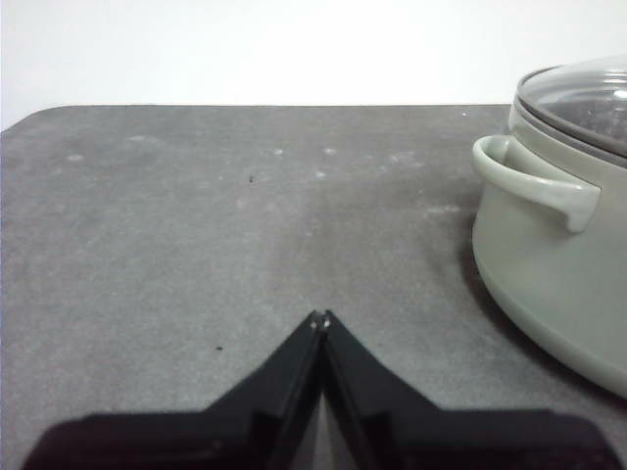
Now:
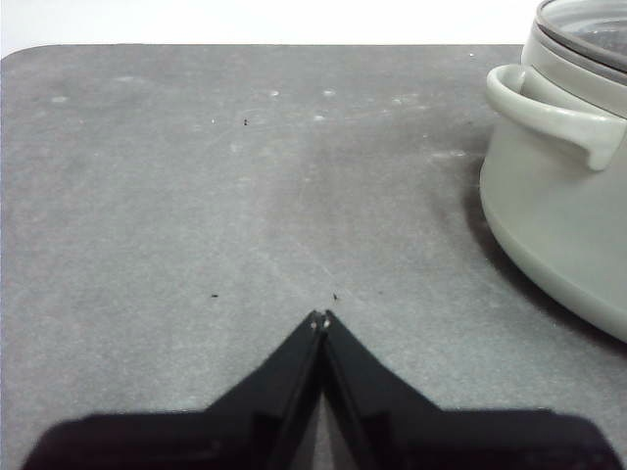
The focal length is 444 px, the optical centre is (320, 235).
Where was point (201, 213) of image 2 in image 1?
[208, 267]
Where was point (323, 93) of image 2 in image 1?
[325, 151]
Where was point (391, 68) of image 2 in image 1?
[388, 127]
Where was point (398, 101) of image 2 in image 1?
[395, 158]
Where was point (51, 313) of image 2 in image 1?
[62, 366]
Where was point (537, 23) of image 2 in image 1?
[518, 97]
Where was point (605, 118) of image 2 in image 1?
[581, 187]
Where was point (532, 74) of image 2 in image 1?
[515, 144]
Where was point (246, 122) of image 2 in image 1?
[252, 179]
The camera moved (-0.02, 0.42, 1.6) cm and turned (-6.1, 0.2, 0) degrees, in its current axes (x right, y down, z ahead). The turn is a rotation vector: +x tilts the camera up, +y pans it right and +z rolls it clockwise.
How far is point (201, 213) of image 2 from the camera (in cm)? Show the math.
Match in image 1: (208, 267)
Lens distortion: small
Without the rotation = (208, 267) rotated by (6.1, -0.2, 0) degrees = (207, 220)
Shift in y = 220 - 213 = 7 px, too small to triangulate
Depth ≈ 32.9 cm
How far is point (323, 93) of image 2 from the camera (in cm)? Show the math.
Match in image 1: (325, 151)
Lens distortion: small
Without the rotation = (325, 151) rotated by (6.1, -0.2, 0) degrees = (324, 101)
Shift in y = 101 - 93 = 8 px, too small to triangulate
Depth ≈ 52.4 cm
